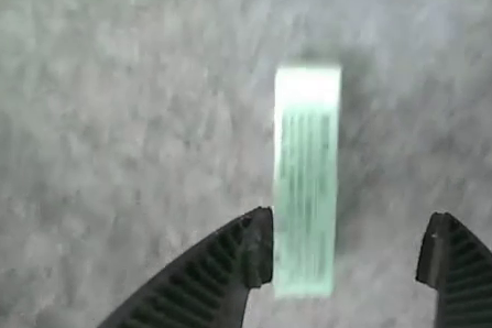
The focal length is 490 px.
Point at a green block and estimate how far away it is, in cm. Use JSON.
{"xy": [307, 178], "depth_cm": 13.2}
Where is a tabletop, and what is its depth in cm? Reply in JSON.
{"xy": [119, 45], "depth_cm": 13.0}
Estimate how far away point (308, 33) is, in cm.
13.1
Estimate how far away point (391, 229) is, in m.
0.145
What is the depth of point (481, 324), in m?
0.090
